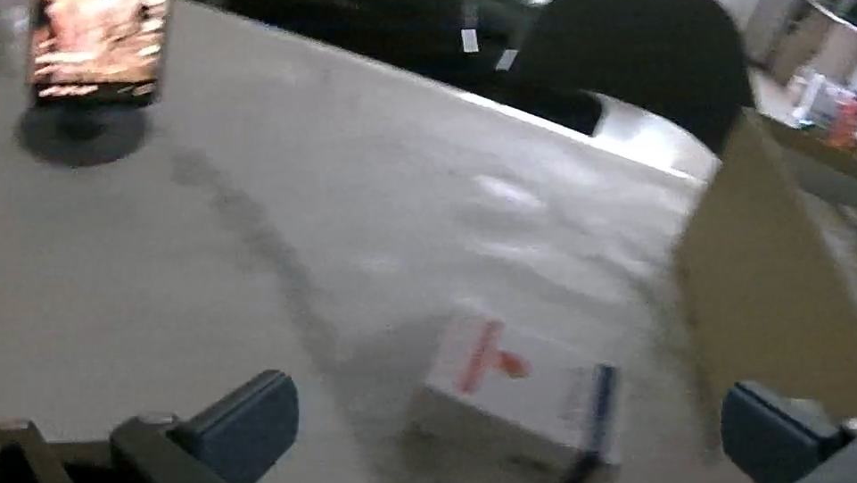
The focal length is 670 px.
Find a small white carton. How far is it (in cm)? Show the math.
Pixel: (507, 392)
Edges: (433, 363), (619, 440)
Span in pixels = √((619 - 433)² + (440 - 363)²) = 201 px
Real span ≈ 8.3 cm
Distance = focal length · real span / span in pixels = 670 · 8.3 / 201 = 27.7 cm
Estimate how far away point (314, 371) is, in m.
0.271
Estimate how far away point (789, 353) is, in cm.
27.7
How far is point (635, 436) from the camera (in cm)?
30.6
